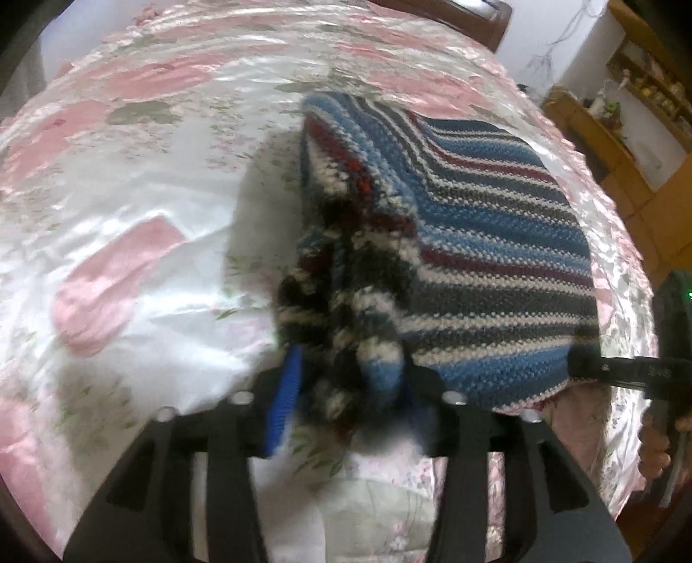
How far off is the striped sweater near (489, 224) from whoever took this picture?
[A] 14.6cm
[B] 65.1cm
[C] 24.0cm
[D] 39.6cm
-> [A] 14.6cm
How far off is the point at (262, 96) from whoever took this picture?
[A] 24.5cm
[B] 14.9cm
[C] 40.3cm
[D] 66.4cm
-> [A] 24.5cm
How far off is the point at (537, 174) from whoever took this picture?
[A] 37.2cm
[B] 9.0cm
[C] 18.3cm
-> [C] 18.3cm
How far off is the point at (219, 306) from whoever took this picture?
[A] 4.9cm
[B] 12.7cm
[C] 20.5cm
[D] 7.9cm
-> [B] 12.7cm
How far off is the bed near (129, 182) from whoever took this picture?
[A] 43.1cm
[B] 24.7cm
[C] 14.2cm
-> [C] 14.2cm
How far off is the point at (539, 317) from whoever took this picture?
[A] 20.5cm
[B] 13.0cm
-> [B] 13.0cm
